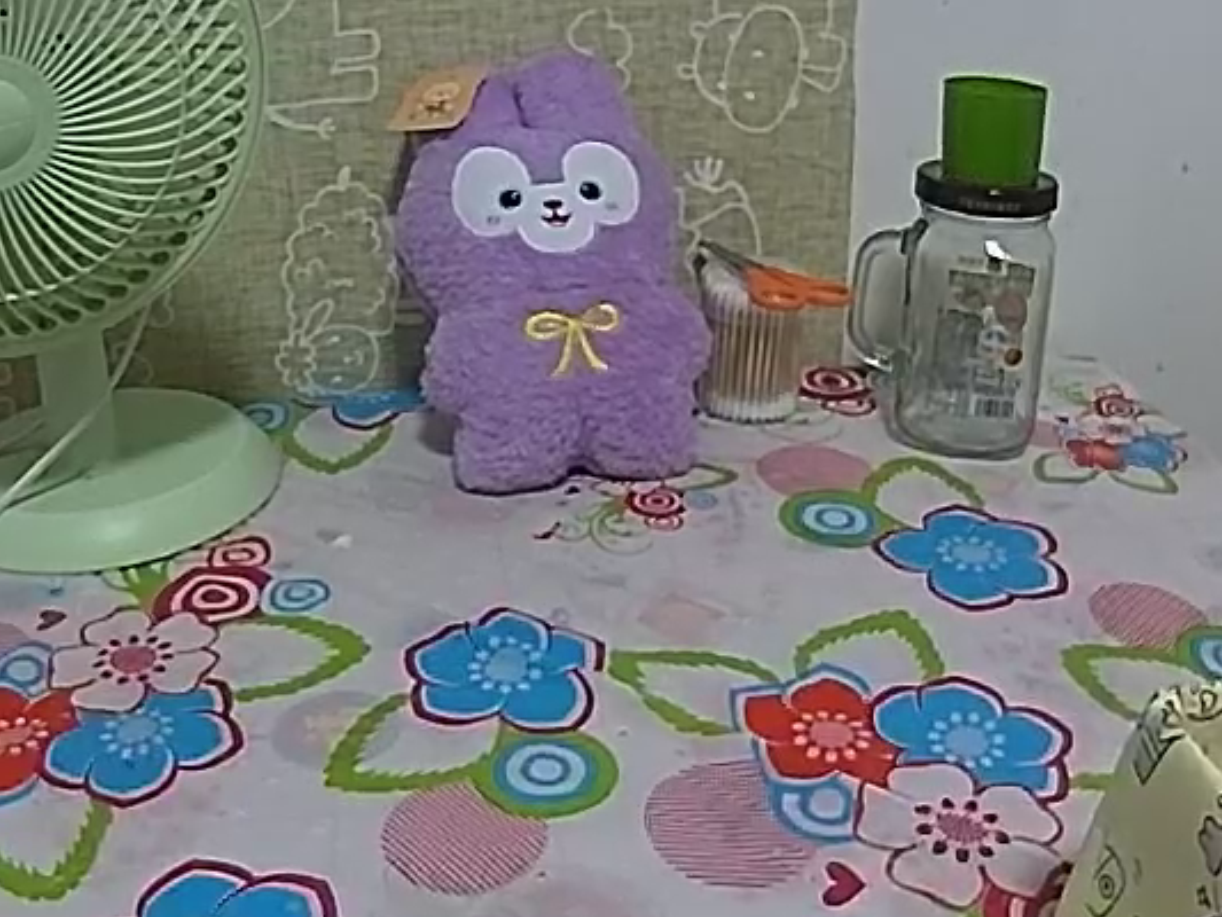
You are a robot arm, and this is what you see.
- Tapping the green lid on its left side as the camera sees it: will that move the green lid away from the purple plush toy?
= yes
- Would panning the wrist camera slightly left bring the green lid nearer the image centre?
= no
